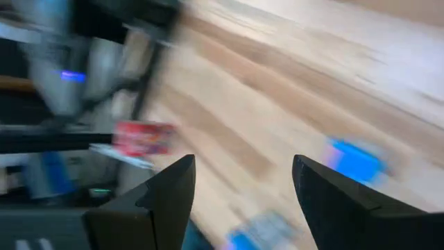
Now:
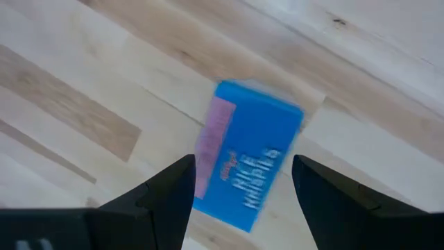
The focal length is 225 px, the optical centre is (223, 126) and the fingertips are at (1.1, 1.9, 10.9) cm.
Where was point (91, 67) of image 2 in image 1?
[249, 121]
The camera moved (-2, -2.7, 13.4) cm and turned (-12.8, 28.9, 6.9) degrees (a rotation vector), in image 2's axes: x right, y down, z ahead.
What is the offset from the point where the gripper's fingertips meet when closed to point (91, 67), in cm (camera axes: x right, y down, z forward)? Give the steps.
In image 1: (249, 121)
Lens distortion: small
With the camera's turn undone = (249, 121) rotated by (12.8, -28.9, -6.9) degrees = (125, 70)
Disparity in x = 125 - 91 = 34 px
Pixels from centre = 125 - 223 = -98 px
Depth = (focal length * move right - pixels from centre * move ahead) / disparity = (225 * (-2) - (-98) * 13.4) / 34 = (-450 - (-1313.2)) / 34 = 863.2 / 34 = 25.4 cm
Right of the camera ~ -15.1 cm
Down from the camera ~ -6.7 cm
Offset = (right, down, depth) - fingertips = (-15.1, -6.7, 25.4) - (1.1, 1.9, 10.9) = (-16.2, -8.6, 14.5) cm
Would closing now pinch that exact spot? no
